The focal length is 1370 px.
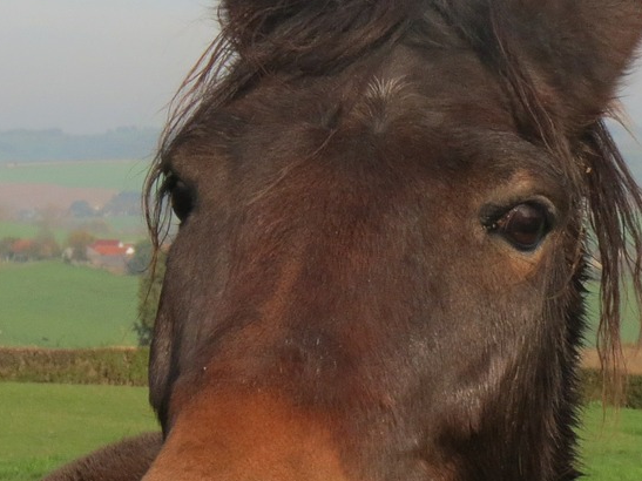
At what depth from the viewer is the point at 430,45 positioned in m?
3.04

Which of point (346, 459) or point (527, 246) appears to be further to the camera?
point (527, 246)

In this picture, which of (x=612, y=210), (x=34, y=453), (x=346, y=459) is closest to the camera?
(x=346, y=459)

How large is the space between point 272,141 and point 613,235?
1.02 m

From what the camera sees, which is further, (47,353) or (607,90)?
(47,353)

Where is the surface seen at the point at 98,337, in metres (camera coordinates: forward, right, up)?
(79.40, -12.95, -5.62)

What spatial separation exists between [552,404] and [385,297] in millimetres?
756

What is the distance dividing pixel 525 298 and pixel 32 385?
108 feet

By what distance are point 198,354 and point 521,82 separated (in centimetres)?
102

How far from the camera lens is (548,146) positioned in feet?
9.99

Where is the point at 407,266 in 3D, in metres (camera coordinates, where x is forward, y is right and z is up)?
(2.63, 0.17, -0.05)

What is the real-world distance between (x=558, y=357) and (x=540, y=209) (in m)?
0.48

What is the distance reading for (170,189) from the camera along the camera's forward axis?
3.06 metres

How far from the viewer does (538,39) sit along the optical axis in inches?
127

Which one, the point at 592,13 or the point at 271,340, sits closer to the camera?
the point at 271,340

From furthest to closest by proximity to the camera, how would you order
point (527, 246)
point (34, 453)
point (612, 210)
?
point (34, 453) > point (612, 210) > point (527, 246)

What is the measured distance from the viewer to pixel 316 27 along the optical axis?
3088 mm

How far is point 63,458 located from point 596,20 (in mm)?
20210

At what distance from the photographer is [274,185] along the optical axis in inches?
107

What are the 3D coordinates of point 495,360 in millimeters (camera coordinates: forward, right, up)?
(2772, 354, -243)

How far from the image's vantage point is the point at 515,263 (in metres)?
2.81

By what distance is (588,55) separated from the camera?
3289mm

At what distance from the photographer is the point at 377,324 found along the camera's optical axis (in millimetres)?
2532
